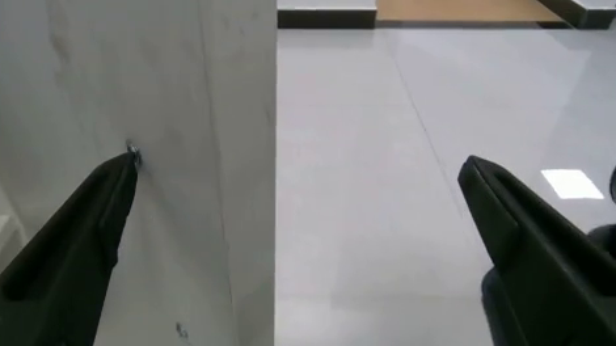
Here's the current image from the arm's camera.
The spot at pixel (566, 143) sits 1.277 meters from the camera.
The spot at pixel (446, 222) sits 0.981 meters from the camera.
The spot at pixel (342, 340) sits 0.733 meters from the camera.
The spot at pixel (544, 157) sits 1.217 meters from the camera.
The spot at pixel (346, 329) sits 0.750 meters from the camera.
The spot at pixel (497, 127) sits 1.303 meters from the camera.
